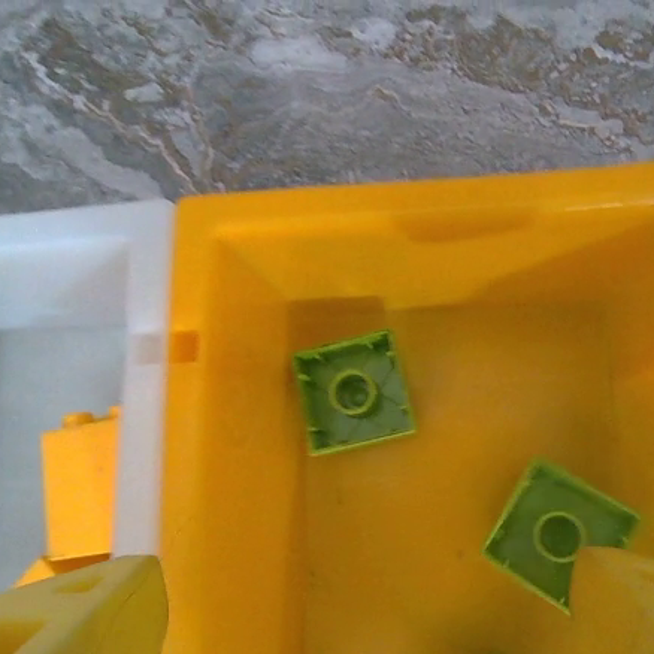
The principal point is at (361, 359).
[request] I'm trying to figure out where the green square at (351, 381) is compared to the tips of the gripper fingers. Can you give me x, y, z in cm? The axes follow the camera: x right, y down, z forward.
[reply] (-0.4, -2.9, 8.1)
